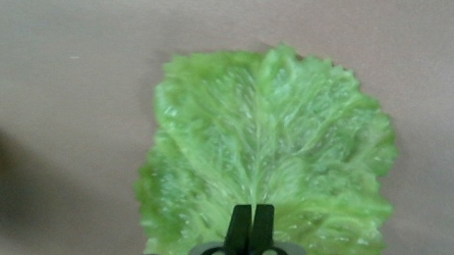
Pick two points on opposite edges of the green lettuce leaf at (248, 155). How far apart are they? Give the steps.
Real span ≈ 11.2 cm
Endpoints: (147, 155), (395, 155)
Apparent span = 395 - 147 = 248 px
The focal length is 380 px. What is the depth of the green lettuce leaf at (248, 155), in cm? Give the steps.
Distance = focal length * real span / apparent span = 380 * 11.2 / 248 = 17.2 cm
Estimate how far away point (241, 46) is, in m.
0.181
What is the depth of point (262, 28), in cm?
17.9
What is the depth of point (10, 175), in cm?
19.2
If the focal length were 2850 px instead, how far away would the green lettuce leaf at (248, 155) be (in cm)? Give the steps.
Distance = focal length * real span / apparent span = 2850 * 11.2 / 248 = 128.7 cm
